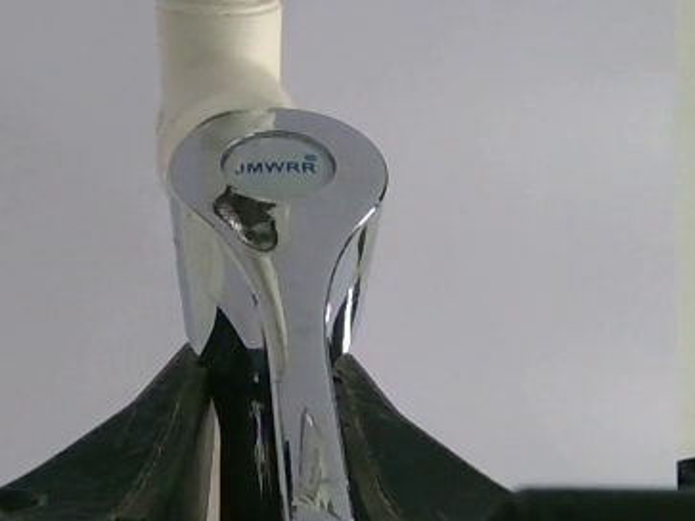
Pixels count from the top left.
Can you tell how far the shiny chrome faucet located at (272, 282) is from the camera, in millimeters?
Its depth is about 113 mm.
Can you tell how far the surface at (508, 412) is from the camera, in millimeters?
Its depth is about 801 mm.
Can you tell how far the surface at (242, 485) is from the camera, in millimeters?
Its depth is about 110 mm.
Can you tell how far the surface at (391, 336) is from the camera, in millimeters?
Its depth is about 743 mm.
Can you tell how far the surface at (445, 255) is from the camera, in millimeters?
Its depth is about 745 mm.
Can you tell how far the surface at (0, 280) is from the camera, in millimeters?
Its depth is about 620 mm.
